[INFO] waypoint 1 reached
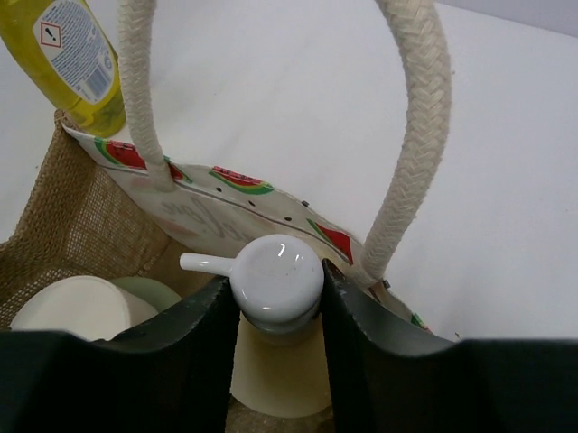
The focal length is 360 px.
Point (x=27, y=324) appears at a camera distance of 0.123 m.
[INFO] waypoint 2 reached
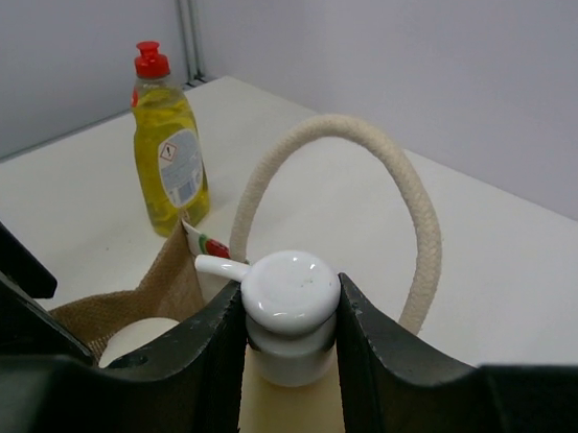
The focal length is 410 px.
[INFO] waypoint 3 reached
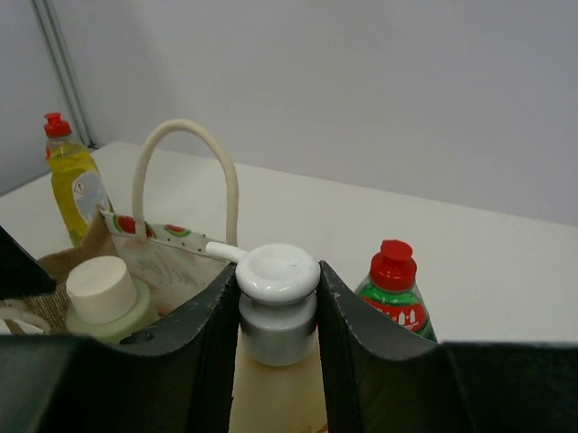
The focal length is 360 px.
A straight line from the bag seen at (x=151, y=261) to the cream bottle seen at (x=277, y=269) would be 0.298 m long.
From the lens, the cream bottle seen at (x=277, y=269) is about 0.126 m away.
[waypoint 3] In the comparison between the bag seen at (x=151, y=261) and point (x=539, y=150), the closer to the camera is the bag seen at (x=151, y=261).
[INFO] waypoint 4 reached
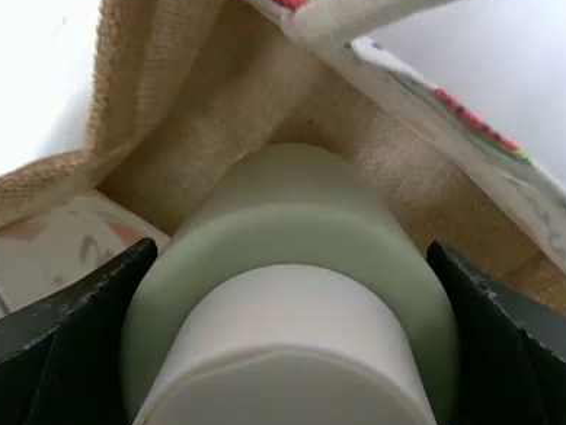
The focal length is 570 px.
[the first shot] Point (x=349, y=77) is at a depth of 0.391 m.
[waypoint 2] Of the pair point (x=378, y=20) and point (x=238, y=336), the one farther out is point (x=378, y=20).
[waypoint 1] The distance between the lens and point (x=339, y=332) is 0.096 m.
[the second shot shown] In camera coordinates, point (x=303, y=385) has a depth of 0.143 m.
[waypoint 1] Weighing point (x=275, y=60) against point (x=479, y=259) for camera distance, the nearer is point (x=479, y=259).
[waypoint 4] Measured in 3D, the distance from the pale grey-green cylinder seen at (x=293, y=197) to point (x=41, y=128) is 0.209 m.
